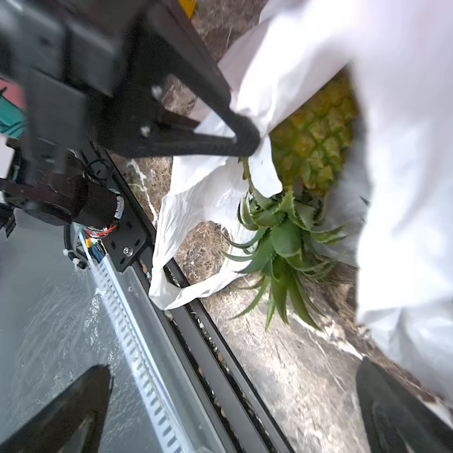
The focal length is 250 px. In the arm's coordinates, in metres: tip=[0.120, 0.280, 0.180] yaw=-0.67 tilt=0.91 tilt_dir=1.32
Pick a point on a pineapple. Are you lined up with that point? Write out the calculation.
Pineapple: at (318, 130)
Spot straight below the gripper: (314, 350)
Error right in the picture ≈ 0.036 m
Error up in the picture ≈ 0.138 m
Picture right, in the arm's axes = (cos(yaw), sin(yaw)) = (cos(-0.67), sin(-0.67)) = (0.784, -0.621)
Picture up, in the arm's axes = (-sin(yaw), cos(yaw)) = (0.621, 0.784)
Move = error right · picture right + error up · picture up = 0.036 · (0.784, -0.621) + 0.138 · (0.621, 0.784) = (0.114, 0.086) m
Goal = tip + move = (0.120, 0.280) + (0.114, 0.086) = (0.234, 0.366) m
Distance to move = √(0.114² + 0.086²) = 0.143 m
Lined up (within 0.02 m)? 0.143 ≥ 0.02, so no
